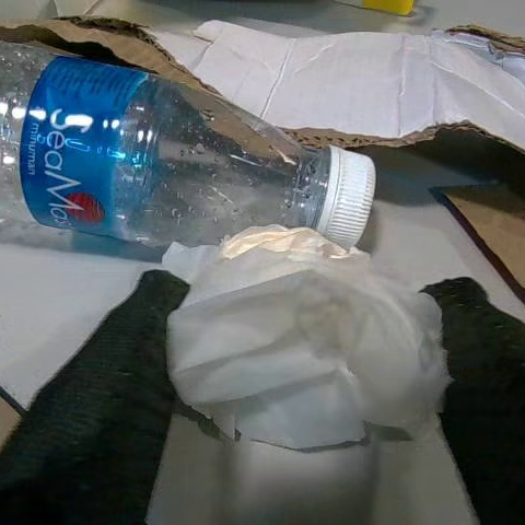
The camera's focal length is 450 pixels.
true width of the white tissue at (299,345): 5.0 centimetres.
